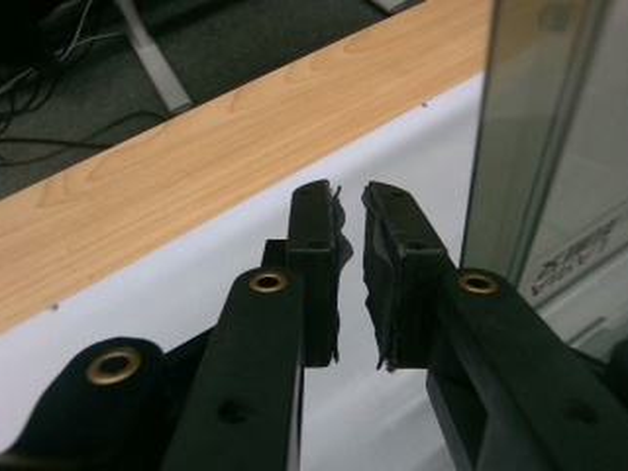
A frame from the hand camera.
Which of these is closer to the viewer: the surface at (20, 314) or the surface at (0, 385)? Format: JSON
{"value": "surface at (0, 385)"}
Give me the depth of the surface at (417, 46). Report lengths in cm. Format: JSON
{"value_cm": 28.5}
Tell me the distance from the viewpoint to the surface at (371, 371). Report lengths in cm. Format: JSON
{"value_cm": 15.6}
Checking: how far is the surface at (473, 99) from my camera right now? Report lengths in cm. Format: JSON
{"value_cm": 22.5}
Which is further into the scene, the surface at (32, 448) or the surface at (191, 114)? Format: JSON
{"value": "surface at (191, 114)"}
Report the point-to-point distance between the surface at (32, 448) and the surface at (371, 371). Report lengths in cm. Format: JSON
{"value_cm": 12.3}
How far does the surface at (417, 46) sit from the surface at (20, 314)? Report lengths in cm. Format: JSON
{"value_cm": 27.9}
